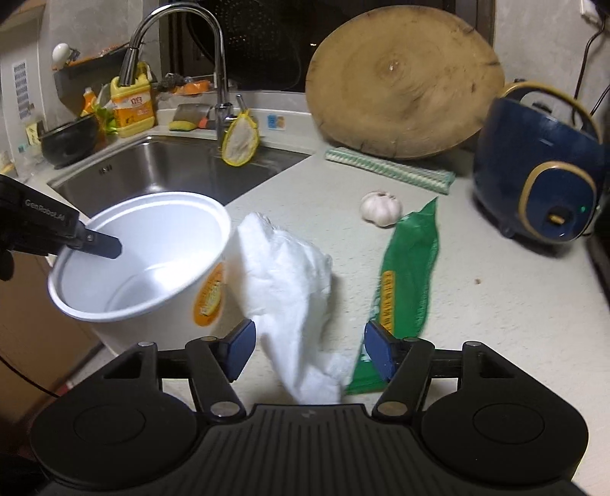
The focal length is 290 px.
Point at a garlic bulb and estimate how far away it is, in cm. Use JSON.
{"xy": [381, 208], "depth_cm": 32.3}
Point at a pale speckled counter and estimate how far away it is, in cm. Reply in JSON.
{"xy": [496, 305], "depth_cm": 23.9}
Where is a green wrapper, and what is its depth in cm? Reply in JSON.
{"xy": [408, 282], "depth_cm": 24.4}
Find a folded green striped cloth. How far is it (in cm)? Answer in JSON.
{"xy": [389, 168], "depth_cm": 45.4}
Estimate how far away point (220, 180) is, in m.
0.648
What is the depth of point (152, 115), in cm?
80.8
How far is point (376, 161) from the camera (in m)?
0.472
